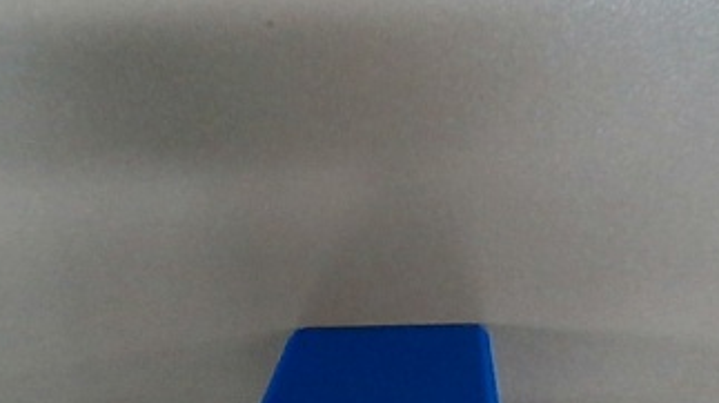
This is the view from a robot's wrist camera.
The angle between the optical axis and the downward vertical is 15 deg.
